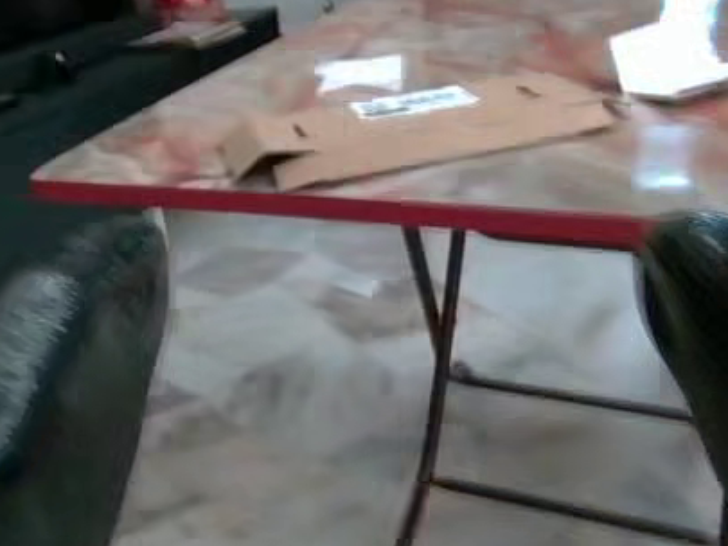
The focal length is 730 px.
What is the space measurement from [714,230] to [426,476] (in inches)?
37.85

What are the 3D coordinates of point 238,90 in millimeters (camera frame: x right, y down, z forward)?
(-136, -196, 767)

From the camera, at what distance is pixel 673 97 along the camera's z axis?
58.5cm

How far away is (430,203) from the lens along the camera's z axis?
46.2 centimetres

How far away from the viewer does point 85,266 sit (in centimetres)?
7.4

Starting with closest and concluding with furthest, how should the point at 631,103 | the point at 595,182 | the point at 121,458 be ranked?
1. the point at 121,458
2. the point at 595,182
3. the point at 631,103

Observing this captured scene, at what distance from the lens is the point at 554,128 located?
545 millimetres

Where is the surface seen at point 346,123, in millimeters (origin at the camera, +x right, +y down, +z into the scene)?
(-16, -121, 580)

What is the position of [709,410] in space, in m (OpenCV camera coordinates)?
(0.040, 0.016, 0.089)

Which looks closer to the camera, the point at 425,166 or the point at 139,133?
the point at 425,166

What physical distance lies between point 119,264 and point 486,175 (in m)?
0.433

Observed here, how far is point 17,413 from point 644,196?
1.424 ft

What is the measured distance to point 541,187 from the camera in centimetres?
46.8

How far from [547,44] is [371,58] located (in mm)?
195

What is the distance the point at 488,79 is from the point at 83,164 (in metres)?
0.357

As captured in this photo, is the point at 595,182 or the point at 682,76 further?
the point at 682,76

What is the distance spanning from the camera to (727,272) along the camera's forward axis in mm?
82

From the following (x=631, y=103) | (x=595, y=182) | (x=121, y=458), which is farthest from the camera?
(x=631, y=103)

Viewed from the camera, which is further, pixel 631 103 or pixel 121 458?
pixel 631 103

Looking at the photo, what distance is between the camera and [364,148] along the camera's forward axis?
1.737ft

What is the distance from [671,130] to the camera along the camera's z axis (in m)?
0.540

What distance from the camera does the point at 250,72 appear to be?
2.714ft

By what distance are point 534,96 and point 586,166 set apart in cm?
12.9
